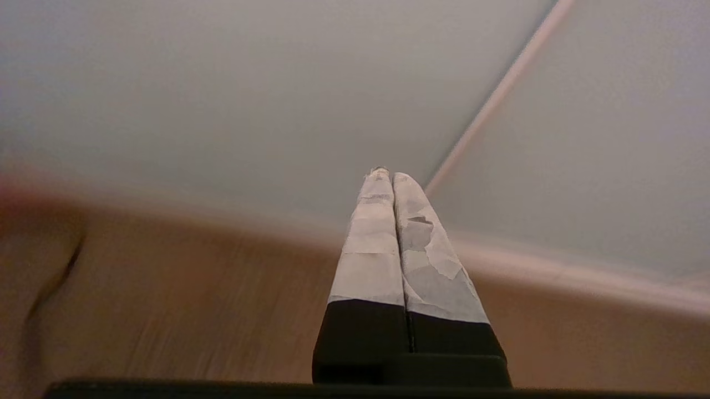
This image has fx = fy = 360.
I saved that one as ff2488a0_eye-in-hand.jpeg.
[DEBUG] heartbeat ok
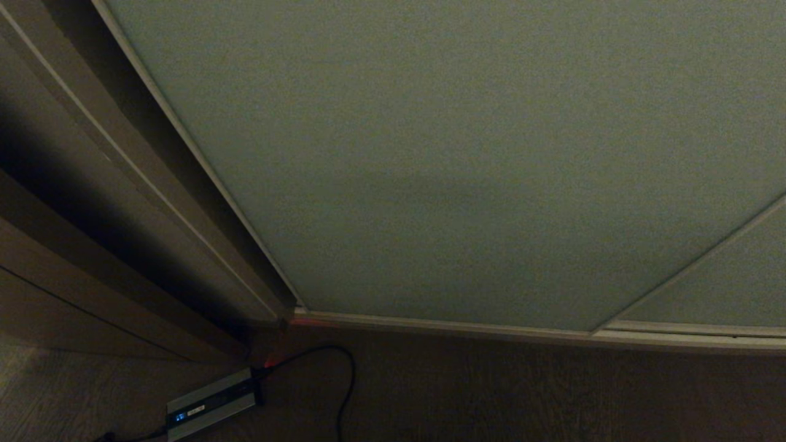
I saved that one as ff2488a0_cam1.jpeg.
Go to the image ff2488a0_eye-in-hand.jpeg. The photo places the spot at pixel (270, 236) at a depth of 90.3 centimeters.
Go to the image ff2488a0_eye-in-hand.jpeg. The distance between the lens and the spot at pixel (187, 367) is 74.4 centimeters.
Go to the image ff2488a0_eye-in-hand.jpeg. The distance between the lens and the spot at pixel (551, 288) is 82.8 centimeters.
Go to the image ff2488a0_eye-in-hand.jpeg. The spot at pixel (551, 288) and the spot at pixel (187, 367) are 82.8 centimeters apart.
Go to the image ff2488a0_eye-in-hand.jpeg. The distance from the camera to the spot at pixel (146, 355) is 74.0 centimeters.
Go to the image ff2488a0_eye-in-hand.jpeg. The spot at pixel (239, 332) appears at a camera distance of 79.4 centimeters.
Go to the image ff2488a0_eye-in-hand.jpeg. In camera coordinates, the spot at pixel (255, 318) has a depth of 81.4 centimeters.
